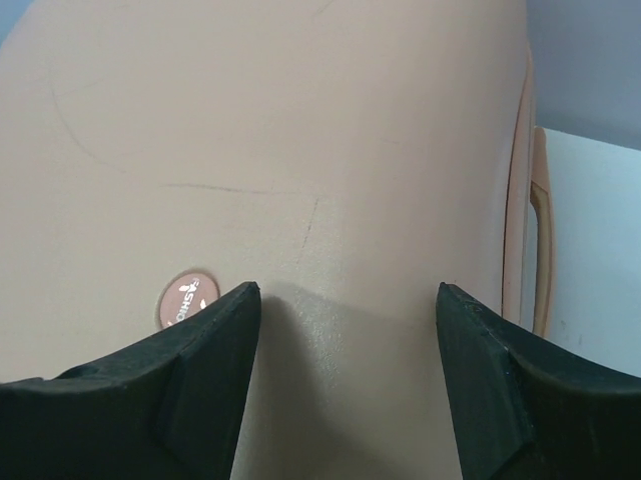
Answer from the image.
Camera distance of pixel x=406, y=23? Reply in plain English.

Roughly 197 mm.

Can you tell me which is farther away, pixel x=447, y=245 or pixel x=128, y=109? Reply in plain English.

Pixel x=128, y=109 is the farther one.

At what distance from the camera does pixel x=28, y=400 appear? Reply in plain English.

The depth is 46 mm.

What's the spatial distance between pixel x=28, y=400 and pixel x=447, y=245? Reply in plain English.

146 mm or so.

